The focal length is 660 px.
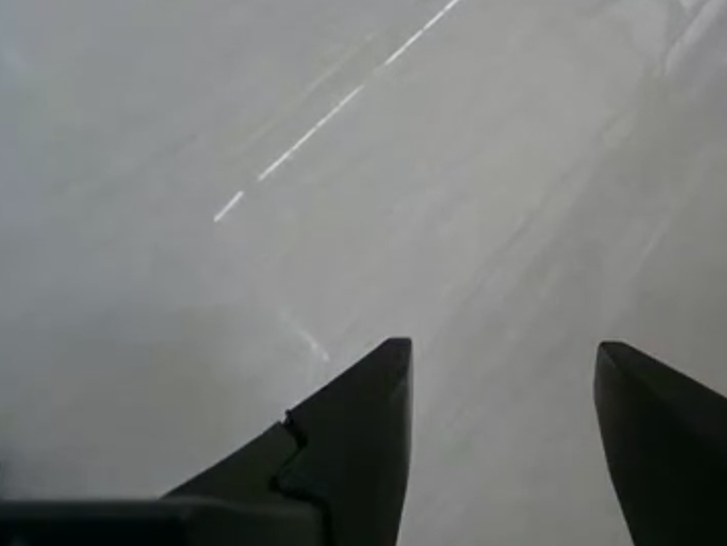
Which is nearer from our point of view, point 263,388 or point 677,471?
point 677,471

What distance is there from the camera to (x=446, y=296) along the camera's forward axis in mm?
286

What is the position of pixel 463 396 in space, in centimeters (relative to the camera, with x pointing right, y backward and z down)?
(4.4, -28.2, 5.3)

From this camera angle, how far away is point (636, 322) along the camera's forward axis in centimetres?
31.5

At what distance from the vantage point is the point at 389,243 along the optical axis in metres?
0.28

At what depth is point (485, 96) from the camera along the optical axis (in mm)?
307

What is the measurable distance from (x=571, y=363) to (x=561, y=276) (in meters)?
0.04

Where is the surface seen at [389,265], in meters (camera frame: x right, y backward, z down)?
(0.012, -0.280, -0.003)

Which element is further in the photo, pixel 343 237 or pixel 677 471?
pixel 343 237

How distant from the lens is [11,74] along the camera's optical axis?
0.25 m

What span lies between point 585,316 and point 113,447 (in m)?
0.21

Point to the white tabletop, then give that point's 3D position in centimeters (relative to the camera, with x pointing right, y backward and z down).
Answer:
(404, 125), at (1.9, -29.2, -6.6)

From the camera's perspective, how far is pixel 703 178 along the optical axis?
13.52 inches

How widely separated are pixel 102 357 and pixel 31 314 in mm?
27

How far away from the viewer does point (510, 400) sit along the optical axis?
288 mm

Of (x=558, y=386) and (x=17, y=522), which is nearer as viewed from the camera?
(x=17, y=522)

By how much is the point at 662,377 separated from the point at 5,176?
231mm

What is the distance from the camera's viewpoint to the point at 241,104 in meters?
0.27
